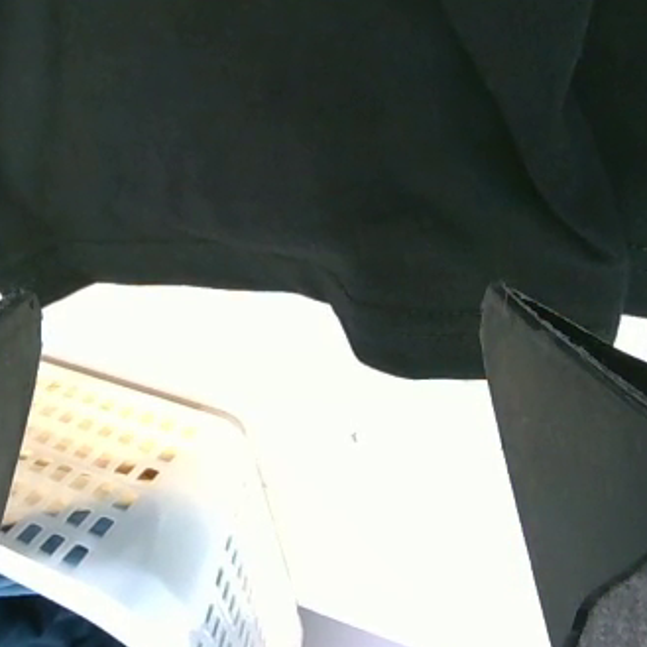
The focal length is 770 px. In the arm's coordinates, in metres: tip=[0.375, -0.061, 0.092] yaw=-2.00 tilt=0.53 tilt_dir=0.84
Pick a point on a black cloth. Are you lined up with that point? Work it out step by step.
Black cloth: pixel (380, 24)
Spot straight below the gripper: (395, 119)
Error right in the picture ≈ -0.007 m
Error up in the picture ≈ 0.024 m
Picture right, in the arm's axes = (cos(yaw), sin(yaw)) = (cos(-2.00), sin(-2.00)) = (-0.416, -0.909)
Picture up, in the arm's axes = (-sin(yaw), cos(yaw)) = (0.909, -0.416)
Move = error right * picture right + error up * picture up = -0.007 * (-0.416, -0.909) + 0.024 * (0.909, -0.416) = (0.025, -0.004) m
Target = tip + move = (0.375, -0.061) + (0.025, -0.004) = (0.400, -0.065) m
Length of the move = sqrt(0.025^2 + (-0.004)^2) = 0.025 m
Lined up (within 0.02 m)? 0.025 >= 0.02, so no
